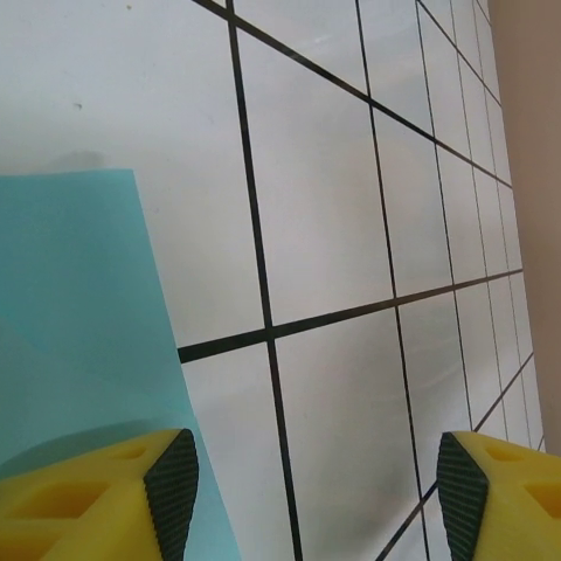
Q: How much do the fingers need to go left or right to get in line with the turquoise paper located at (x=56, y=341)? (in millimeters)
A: From here, 51 millimeters left.
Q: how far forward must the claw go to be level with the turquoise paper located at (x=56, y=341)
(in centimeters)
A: I'd say 0.6 centimeters.
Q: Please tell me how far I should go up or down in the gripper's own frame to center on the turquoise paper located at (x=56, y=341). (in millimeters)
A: Shift 23 millimeters up.
